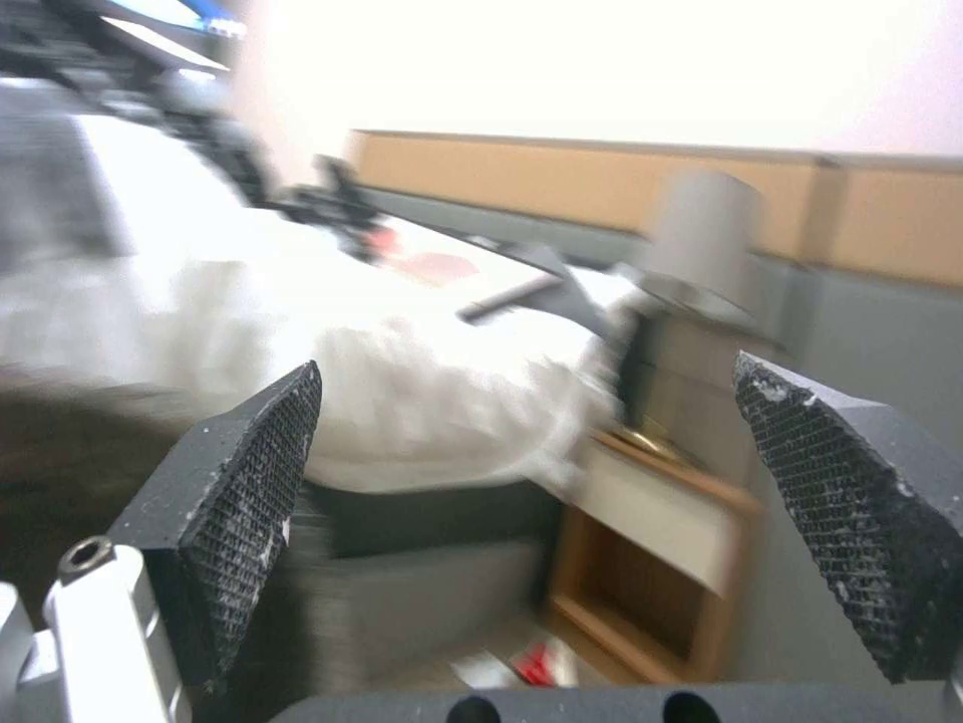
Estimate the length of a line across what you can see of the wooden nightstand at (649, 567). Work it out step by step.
Real span ≈ 44.7 cm
Endpoints: (560, 546), (739, 588)
Span in the image = √((739 - 560)² + (588 - 546)²) = 184 px
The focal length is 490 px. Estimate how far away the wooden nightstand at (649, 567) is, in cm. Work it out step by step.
Depth = focal length · real span / span in the image = 490 · 44.7 / 184 = 119.0 cm
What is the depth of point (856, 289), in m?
1.254
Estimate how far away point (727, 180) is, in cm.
133.9
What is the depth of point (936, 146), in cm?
126.3
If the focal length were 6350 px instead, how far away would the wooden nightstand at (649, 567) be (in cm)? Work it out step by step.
Depth = focal length · real span / span in the image = 6350 · 44.7 / 184 = 1542.6 cm
